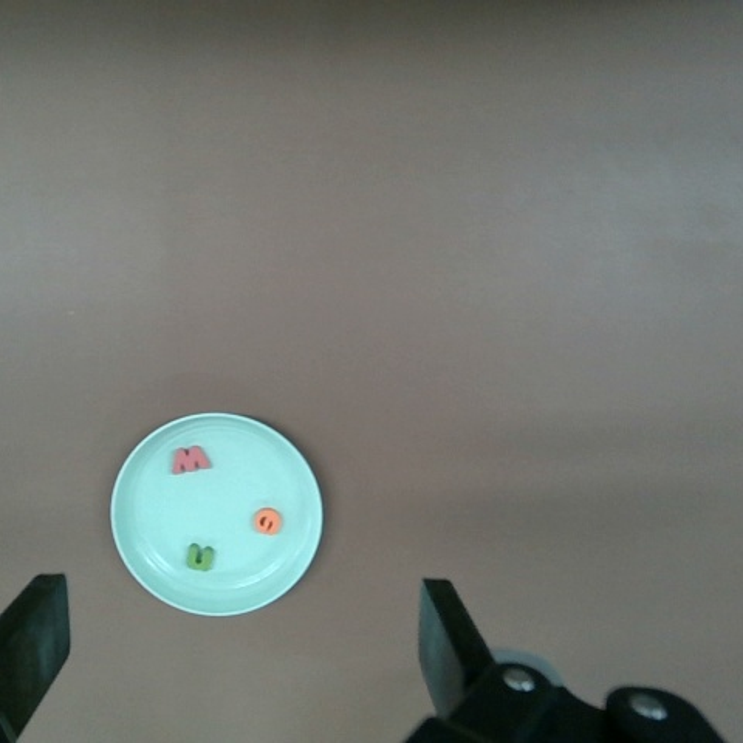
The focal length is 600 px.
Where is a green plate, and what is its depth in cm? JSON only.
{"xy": [161, 534], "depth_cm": 58.4}
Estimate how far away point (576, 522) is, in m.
0.58
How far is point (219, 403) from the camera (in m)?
0.57
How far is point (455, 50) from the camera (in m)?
0.54
